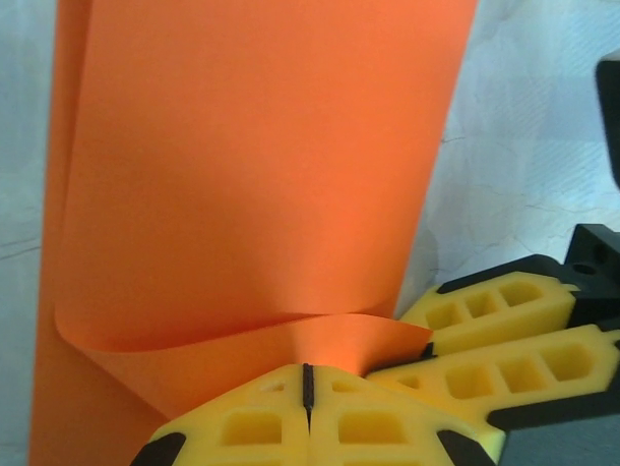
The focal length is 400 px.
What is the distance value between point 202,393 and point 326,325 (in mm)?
35

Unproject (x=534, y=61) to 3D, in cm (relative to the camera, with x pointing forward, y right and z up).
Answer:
(15.9, 8.9, 6.8)

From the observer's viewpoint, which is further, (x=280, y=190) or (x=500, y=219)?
(x=500, y=219)

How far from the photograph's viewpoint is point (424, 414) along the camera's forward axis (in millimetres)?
67

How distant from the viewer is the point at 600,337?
0.097m

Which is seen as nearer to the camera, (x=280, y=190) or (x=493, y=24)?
(x=280, y=190)

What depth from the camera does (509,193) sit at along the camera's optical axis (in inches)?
6.82

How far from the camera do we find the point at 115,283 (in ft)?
0.219

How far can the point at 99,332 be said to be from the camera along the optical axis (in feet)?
0.219

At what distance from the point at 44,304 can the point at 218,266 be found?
3.0 cm

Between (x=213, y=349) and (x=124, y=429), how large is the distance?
21 mm

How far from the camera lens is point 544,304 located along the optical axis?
0.112 m

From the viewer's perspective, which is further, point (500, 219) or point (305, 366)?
point (500, 219)

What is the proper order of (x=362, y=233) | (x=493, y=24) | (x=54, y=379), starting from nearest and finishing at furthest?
(x=54, y=379) → (x=362, y=233) → (x=493, y=24)

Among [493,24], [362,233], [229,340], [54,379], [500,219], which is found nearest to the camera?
[54,379]

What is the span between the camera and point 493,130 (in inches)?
5.85

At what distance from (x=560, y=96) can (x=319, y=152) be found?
0.520 feet

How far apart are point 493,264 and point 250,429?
0.144 m

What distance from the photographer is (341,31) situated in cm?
8.6

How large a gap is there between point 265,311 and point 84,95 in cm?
5.5

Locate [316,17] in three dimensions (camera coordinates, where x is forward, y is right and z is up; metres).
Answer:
(0.080, 0.001, 0.043)

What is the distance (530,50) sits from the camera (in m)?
0.154

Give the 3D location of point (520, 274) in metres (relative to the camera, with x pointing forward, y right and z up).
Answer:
(0.127, 0.067, -0.013)
